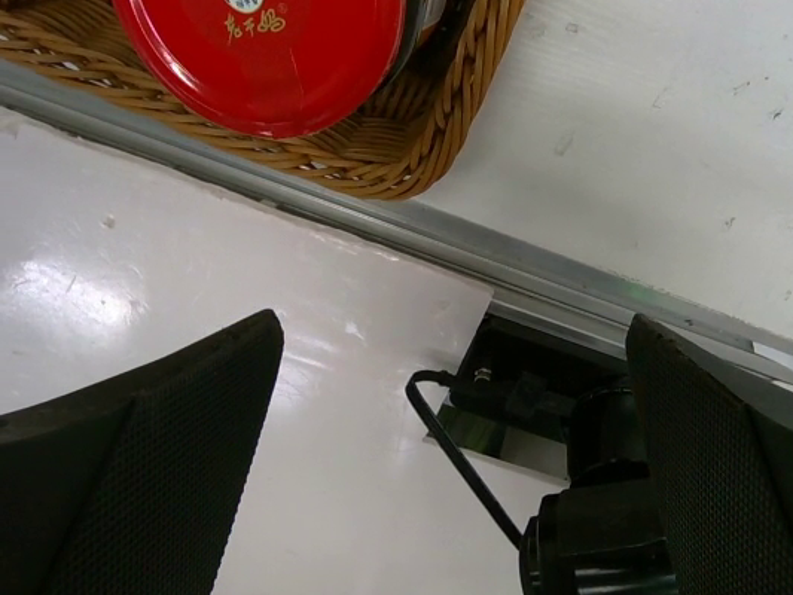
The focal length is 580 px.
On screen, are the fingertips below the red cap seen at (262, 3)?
yes

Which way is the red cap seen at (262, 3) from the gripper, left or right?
left

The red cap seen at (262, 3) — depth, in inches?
4.8

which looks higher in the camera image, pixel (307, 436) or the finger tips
the finger tips

